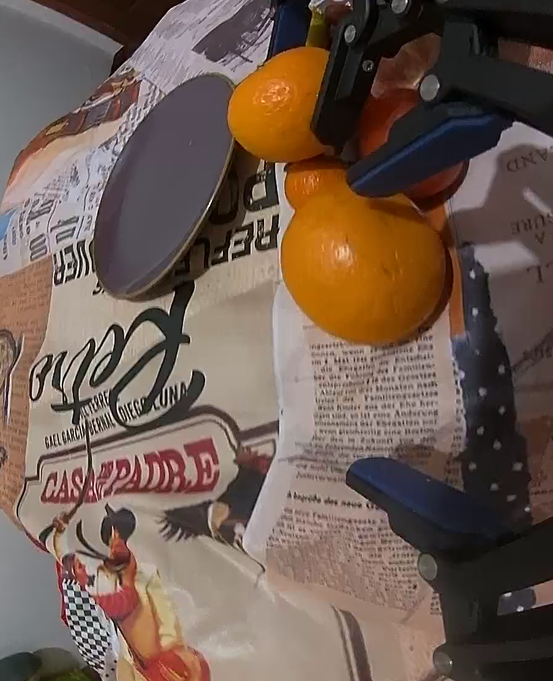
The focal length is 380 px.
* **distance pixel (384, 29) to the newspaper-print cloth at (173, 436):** 9.7 inches
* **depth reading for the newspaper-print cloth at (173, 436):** 9.4 inches
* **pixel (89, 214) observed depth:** 14.4 inches
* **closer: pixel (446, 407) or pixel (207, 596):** pixel (446, 407)
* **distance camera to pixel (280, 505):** 6.8 inches
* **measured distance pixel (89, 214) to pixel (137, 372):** 8.5 inches
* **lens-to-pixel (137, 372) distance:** 10.6 inches
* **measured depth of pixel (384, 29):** 3.3 inches
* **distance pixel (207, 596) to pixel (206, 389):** 5.2 inches
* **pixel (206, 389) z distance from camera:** 8.8 inches
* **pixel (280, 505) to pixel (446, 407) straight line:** 3.6 inches
